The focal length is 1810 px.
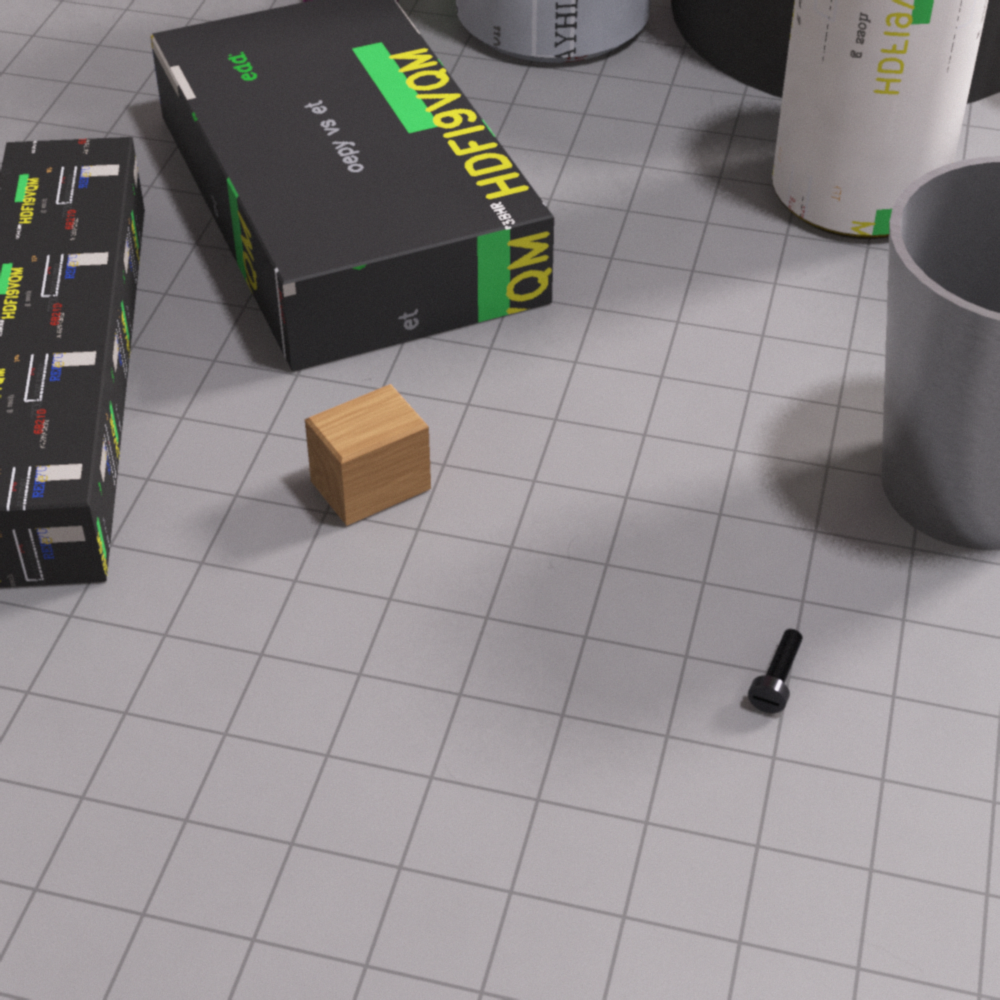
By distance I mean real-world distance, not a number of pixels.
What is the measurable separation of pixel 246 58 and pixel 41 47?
0.423ft

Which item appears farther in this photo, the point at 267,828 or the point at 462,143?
the point at 462,143

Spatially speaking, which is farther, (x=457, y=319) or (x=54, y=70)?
(x=54, y=70)

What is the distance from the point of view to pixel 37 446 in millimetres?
547

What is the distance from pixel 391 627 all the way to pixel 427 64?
252mm

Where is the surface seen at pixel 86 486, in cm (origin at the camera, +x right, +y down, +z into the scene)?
(-12.2, -0.4, 53.5)

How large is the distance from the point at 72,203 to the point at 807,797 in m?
0.329

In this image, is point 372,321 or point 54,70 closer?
point 372,321

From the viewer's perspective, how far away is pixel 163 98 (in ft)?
2.354

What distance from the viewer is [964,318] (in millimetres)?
495

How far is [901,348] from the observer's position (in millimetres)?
528

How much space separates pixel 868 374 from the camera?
62.3 cm

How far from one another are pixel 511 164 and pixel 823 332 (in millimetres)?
125

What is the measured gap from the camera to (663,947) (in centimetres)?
46.5

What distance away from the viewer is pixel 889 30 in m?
0.611

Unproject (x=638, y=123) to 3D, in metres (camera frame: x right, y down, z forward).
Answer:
(0.056, -0.152, 0.731)

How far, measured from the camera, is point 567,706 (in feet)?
1.706
